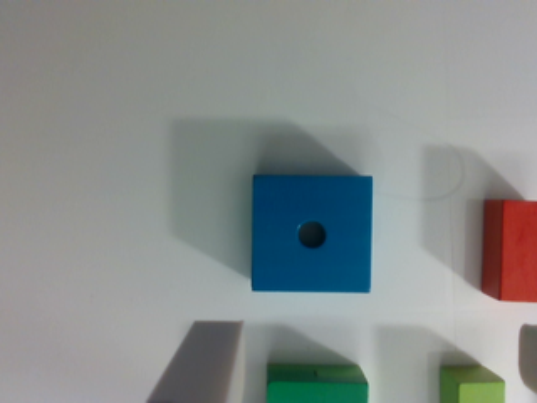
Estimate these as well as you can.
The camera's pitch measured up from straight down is 2 degrees.
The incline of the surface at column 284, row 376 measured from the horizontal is 89 degrees.
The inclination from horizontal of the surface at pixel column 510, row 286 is 3 degrees.
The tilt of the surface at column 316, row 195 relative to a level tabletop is 2 degrees.
